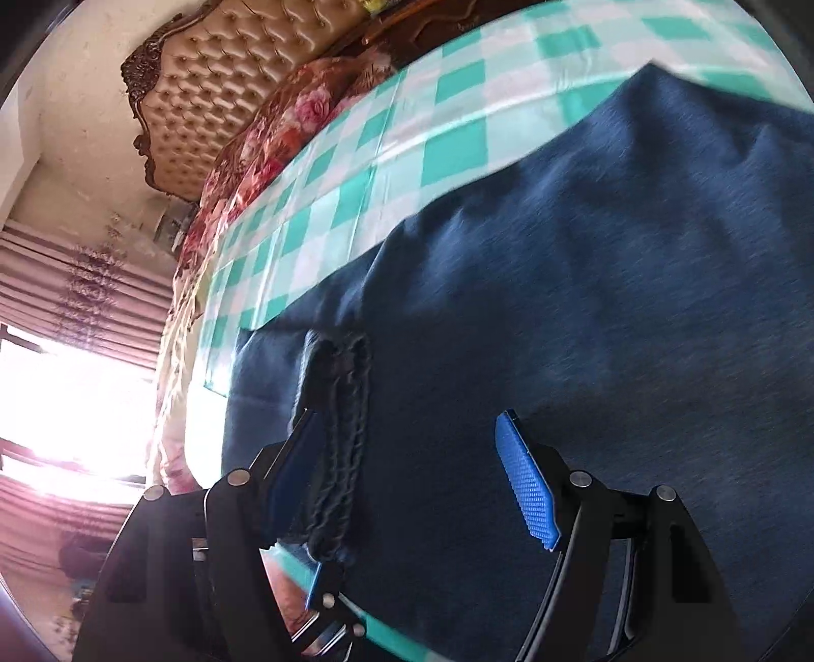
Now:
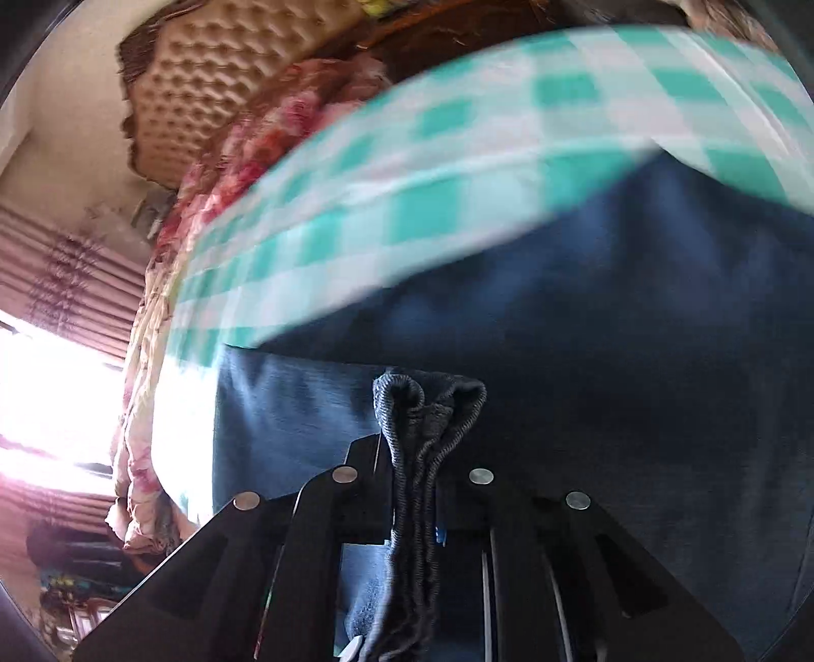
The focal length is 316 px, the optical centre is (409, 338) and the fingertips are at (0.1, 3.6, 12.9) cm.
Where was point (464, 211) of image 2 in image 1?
[490, 145]
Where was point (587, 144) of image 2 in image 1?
[595, 78]
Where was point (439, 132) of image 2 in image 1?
[456, 92]
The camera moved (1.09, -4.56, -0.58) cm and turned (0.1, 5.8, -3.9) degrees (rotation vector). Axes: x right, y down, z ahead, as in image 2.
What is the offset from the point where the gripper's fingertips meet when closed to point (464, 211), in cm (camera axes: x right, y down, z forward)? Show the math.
Match in image 1: (490, 145)
Lens distortion: too large to triangulate
Estimated depth ≈ 19.4 cm
Right of the camera ≈ 3.6 cm
Down from the camera ≈ -8.4 cm
From the fingertips = (right, down, depth) − fingertips = (3.6, -8.4, 19.4) − (0.1, 3.6, 12.9) = (3.5, -12.0, 6.5) cm
If I closed now, would that point be between the fingertips? no
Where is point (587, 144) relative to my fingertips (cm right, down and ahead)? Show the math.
Match in image 1: (595, 78)
Lens distortion: too large to triangulate
Estimated depth ≈ 15.2 cm
Right of the camera ≈ 11.6 cm
Down from the camera ≈ -12.6 cm
From the fingertips = (right, down, depth) − fingertips = (11.6, -12.6, 15.2) − (0.1, 3.6, 12.9) = (11.5, -16.2, 2.3) cm
If I closed now, would that point be between the fingertips? no
